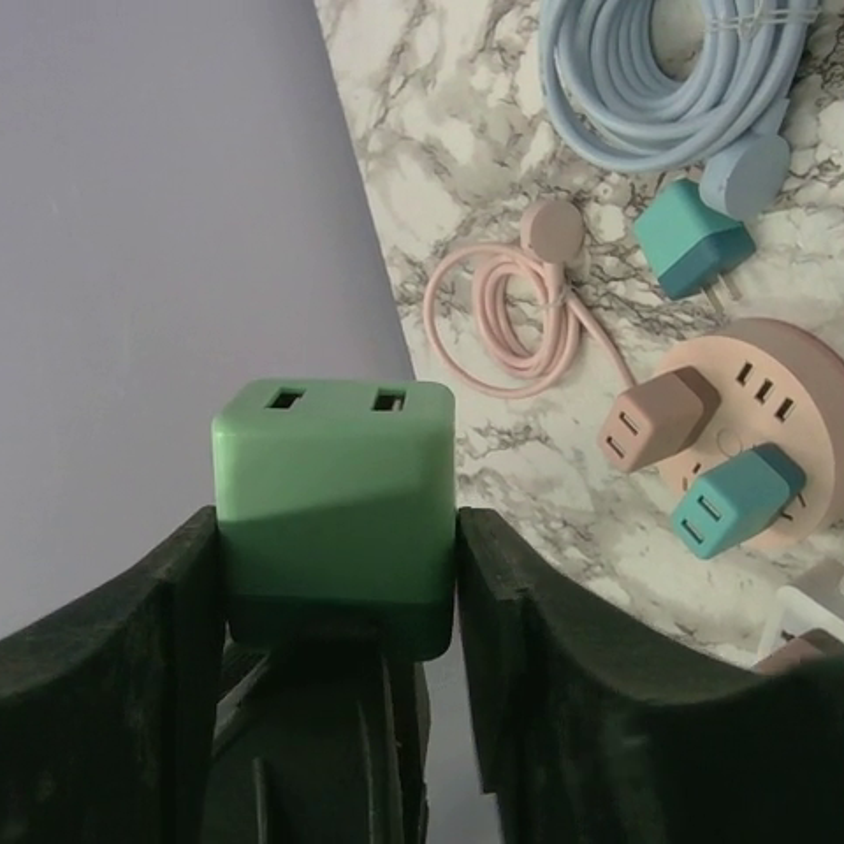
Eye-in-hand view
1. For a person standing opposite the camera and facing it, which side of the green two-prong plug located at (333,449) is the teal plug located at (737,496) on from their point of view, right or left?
Left.
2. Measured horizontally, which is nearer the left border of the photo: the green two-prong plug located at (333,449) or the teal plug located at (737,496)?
The green two-prong plug.
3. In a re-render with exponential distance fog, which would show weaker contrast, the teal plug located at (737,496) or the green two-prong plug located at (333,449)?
The teal plug.
